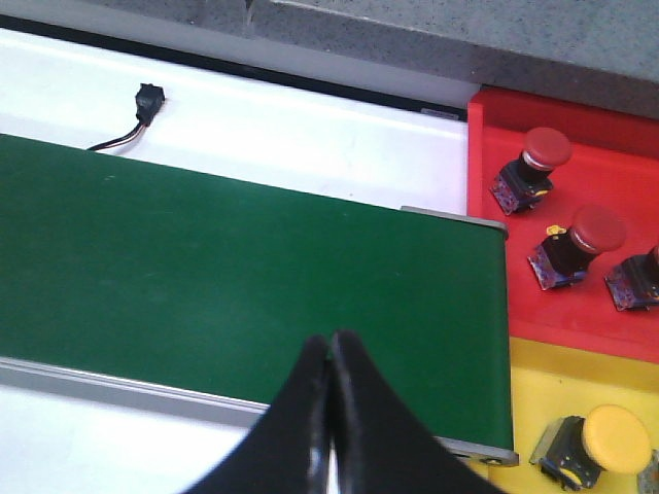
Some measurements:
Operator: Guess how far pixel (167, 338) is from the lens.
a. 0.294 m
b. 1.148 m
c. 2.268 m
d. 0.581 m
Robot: a
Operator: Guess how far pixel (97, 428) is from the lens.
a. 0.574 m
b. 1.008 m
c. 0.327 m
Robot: c
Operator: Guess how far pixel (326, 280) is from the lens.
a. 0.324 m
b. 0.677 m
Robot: a
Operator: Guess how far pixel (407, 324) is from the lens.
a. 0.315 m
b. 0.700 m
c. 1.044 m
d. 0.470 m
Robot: a
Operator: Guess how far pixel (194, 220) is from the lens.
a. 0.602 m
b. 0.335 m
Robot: b
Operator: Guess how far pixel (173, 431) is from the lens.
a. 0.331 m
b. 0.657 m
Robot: a
